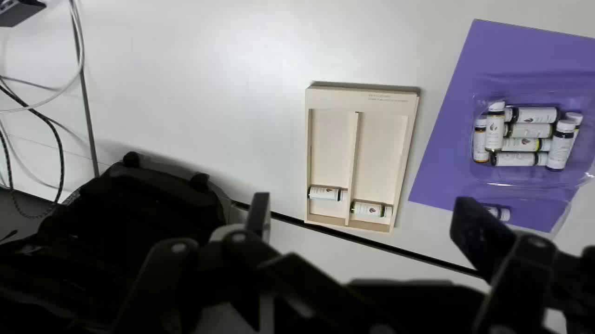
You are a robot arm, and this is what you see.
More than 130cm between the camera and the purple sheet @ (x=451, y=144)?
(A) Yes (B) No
(B) No
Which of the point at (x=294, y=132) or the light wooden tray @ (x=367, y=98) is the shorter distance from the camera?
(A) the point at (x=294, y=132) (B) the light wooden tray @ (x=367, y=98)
(B) the light wooden tray @ (x=367, y=98)
